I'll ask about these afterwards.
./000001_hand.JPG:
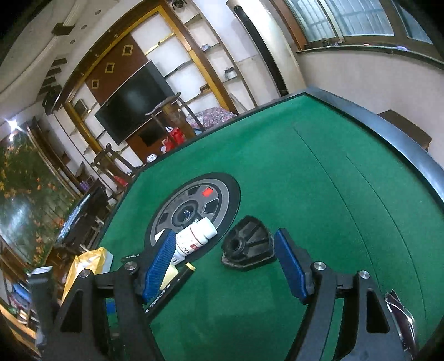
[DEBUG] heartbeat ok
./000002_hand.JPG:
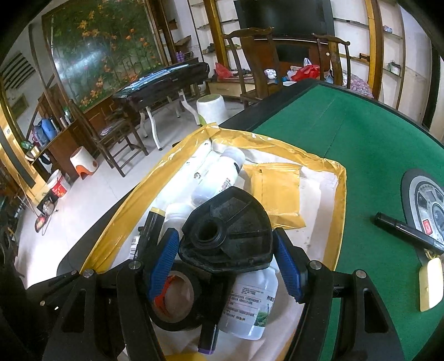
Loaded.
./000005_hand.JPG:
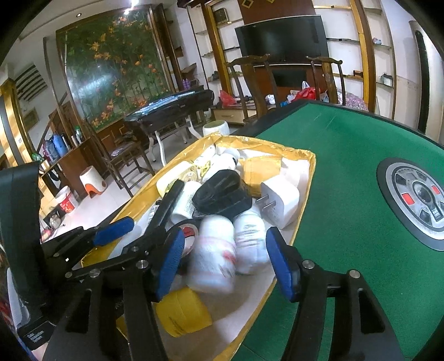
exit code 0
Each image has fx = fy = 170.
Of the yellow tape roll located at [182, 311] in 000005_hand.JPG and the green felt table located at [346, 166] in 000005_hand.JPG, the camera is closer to the yellow tape roll.
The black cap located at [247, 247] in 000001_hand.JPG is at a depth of 18.1 cm.
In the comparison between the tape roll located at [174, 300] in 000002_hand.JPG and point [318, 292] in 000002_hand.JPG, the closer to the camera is point [318, 292] in 000002_hand.JPG.
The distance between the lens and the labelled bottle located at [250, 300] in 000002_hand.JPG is 9.2 cm.
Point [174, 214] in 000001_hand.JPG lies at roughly 34.2 cm from the camera.
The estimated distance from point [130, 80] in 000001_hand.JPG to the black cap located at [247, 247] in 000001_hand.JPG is 239.3 cm.
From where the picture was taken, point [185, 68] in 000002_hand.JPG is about 124.7 cm away.
